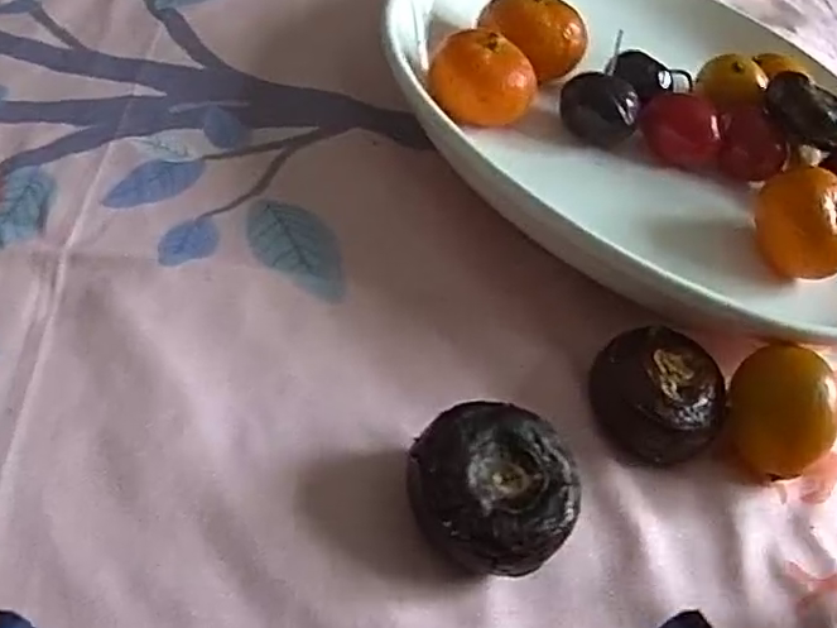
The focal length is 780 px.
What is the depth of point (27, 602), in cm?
15.7
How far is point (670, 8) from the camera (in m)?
0.338
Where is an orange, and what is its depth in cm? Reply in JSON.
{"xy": [784, 408], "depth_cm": 18.7}
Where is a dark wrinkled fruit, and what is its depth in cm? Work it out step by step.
Location: (494, 504)
Edge pixels: (407, 489), (581, 489)
Size in pixels = 581 − 407 = 174 px
Actual size ≈ 4.0 cm
Depth = focal length × actual size ÷ size in pixels = 780 × 4.0 ÷ 174 = 17.9 cm
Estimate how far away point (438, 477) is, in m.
0.170
